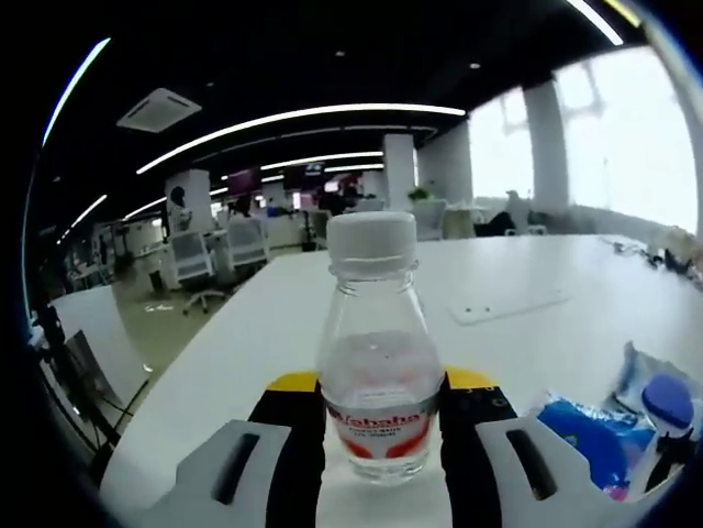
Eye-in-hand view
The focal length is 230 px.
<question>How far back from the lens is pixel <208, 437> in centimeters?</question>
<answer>13.7 cm.</answer>
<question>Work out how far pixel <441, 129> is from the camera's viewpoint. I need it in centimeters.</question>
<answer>470.0 cm.</answer>
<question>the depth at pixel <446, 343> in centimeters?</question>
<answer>28.3 cm.</answer>
